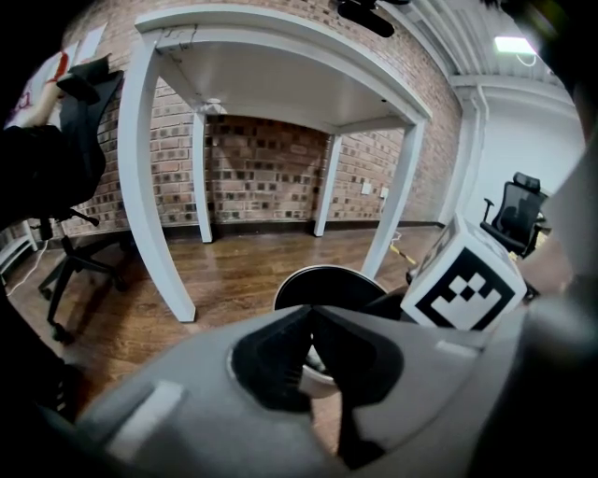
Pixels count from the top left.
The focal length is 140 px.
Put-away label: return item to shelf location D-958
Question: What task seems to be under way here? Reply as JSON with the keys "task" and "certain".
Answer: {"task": "reaching toward or dropping something into a round open container on the floor", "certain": false}

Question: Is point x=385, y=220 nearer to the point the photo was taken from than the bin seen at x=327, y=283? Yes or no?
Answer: No

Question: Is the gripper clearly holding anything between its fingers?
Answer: No, nothing can be clearly seen held between the gripper's black fingers.

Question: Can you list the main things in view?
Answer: In view are a white table, a brick wall, a wooden floor, black office chairs, a round open container, a white cube with a black-and-white marker, and a gripper with black fingers.

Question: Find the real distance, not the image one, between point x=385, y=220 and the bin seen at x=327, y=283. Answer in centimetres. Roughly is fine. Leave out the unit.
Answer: 35

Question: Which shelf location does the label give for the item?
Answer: The label gives shelf location D-958.

